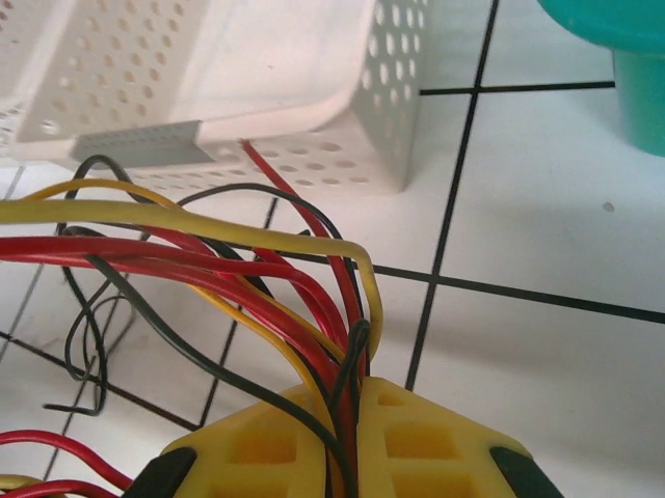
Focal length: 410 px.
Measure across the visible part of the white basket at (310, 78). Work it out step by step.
Real span ~ 21.2 cm
Edge pixels: (32, 97), (417, 97)
Span in pixels = 417 - 32 = 385 px
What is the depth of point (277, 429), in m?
0.071
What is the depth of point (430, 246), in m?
0.189
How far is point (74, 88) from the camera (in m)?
0.246
